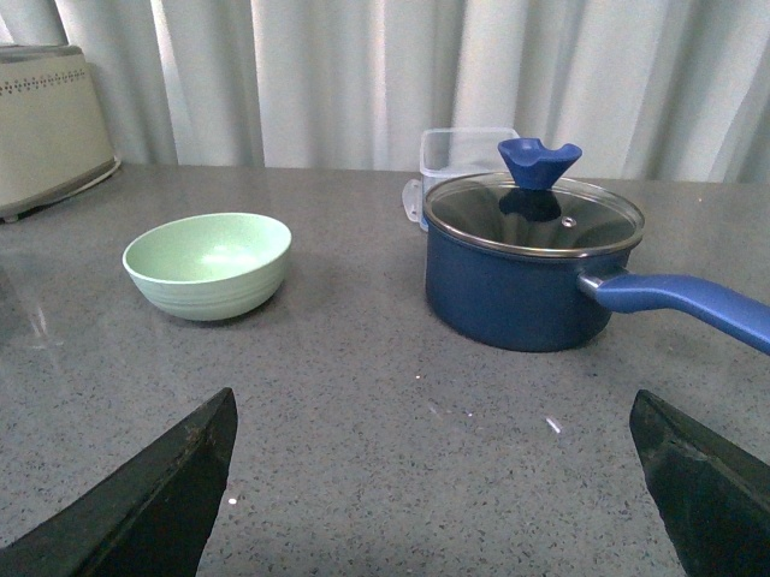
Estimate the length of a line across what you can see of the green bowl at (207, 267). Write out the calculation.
Actual size ~ 12.3 cm
Opposite edges: (125, 266), (285, 266)
Size in pixels = 285 - 125 = 160 px
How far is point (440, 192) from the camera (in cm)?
40.8
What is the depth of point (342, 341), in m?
0.375
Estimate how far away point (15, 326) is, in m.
0.396
